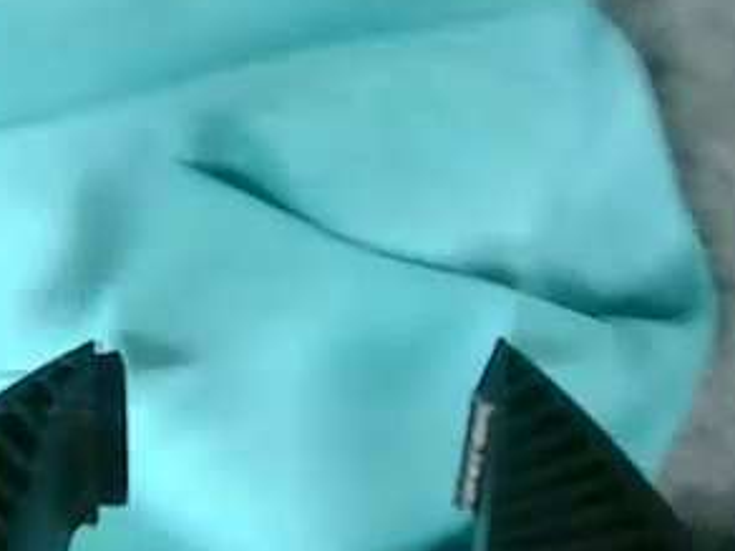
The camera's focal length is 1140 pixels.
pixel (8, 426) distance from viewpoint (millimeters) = 111
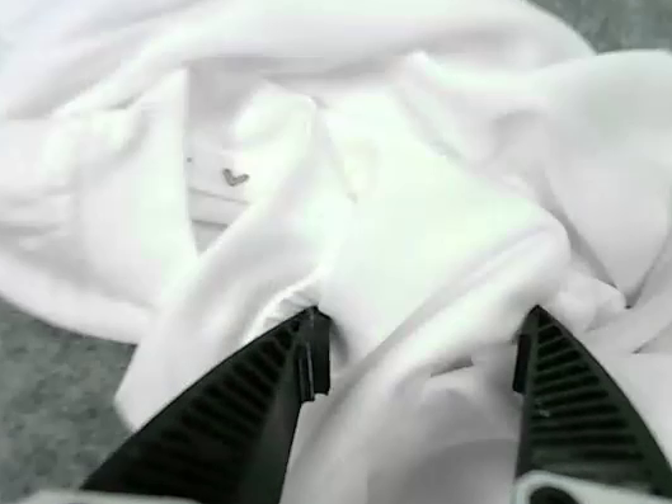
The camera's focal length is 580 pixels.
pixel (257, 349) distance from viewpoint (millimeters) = 113
